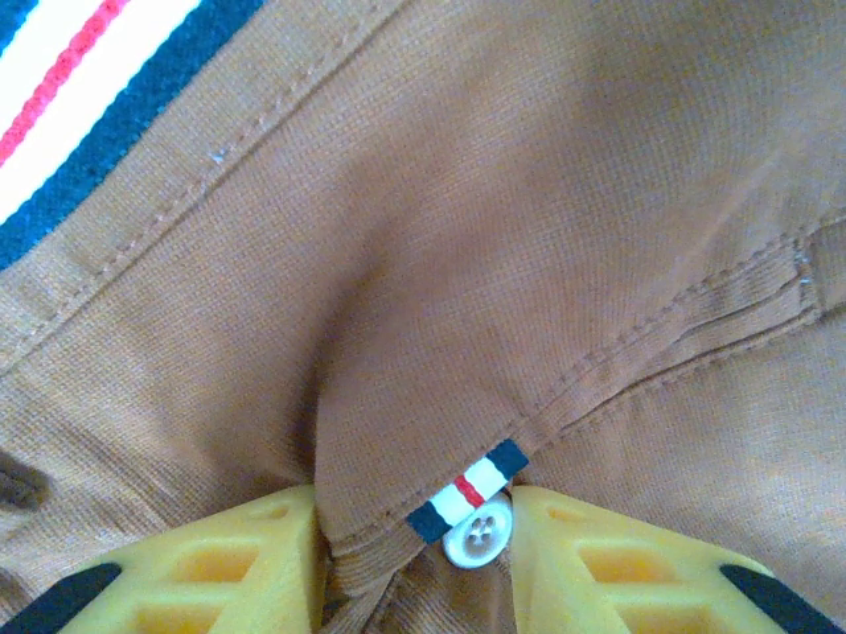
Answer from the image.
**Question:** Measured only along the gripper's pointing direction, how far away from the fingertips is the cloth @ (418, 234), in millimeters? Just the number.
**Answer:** 11

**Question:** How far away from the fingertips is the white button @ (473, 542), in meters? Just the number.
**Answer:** 0.011

